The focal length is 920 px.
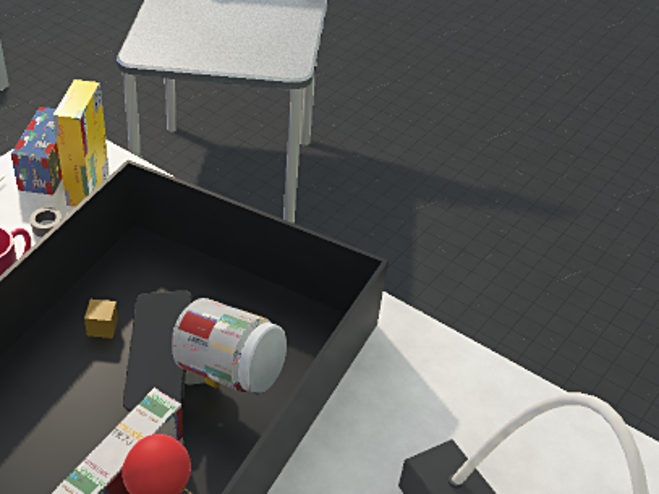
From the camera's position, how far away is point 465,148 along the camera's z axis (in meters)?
2.615

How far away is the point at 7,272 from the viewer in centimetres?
110.0

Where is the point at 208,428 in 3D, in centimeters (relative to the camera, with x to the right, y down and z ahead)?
(-14.7, 22.0, 110.1)

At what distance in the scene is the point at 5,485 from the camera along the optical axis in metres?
1.015

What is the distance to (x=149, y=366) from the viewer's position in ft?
3.603

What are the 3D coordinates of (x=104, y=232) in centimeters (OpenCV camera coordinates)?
(-32.1, -2.1, 128.2)

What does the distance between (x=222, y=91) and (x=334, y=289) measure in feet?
5.330

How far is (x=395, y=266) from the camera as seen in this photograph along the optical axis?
2251 millimetres

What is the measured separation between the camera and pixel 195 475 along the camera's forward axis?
3.451 feet

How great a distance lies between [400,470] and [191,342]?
0.286m

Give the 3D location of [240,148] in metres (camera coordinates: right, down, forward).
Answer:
(-0.248, -0.275, 2.547)

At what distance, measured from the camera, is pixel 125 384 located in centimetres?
109.3

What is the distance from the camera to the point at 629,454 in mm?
803

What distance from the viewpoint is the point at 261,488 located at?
101.7 cm
